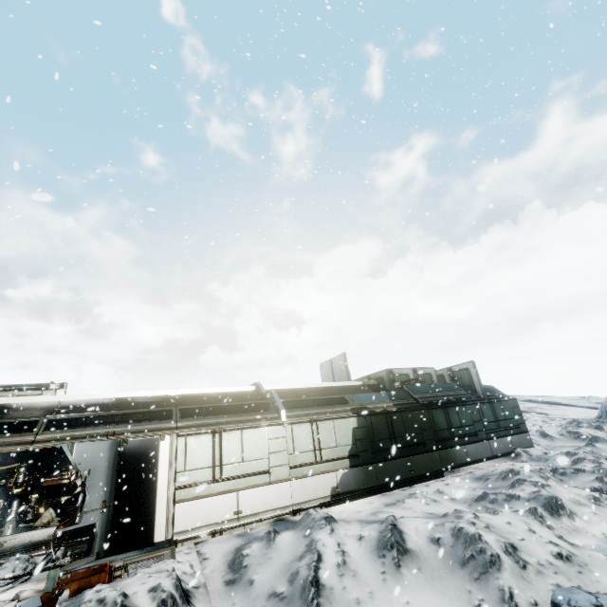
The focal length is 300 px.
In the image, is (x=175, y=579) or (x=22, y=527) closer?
(x=175, y=579)

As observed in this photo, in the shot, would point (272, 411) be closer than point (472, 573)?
No

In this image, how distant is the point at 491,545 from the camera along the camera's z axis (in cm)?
659

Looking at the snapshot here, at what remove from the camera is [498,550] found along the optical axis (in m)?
6.48

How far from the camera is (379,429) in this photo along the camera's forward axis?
41.4 ft

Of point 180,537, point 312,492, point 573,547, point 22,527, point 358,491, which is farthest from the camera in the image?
point 22,527

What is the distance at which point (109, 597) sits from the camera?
17.3 feet

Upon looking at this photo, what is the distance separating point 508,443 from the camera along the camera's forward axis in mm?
15648

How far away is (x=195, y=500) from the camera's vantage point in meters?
8.91

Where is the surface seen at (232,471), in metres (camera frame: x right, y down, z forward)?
(-2.24, 5.34, 9.63)

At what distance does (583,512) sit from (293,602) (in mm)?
9099

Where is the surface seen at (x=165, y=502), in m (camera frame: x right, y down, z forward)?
(-3.96, 5.70, 8.71)

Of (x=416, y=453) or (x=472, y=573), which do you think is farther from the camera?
(x=416, y=453)

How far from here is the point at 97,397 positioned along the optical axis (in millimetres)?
11398

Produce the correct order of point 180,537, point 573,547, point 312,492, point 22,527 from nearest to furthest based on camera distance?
point 573,547 < point 180,537 < point 312,492 < point 22,527

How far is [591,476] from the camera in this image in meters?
11.3

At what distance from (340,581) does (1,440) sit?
916 centimetres

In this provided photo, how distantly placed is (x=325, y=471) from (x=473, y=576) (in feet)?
18.2

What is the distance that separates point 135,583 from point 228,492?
3598 millimetres

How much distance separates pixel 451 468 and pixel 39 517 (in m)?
18.1

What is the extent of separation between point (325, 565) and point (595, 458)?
13.9 m

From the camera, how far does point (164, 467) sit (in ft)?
29.6

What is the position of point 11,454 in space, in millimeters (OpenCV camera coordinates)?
(-12312, 6386, 12812)
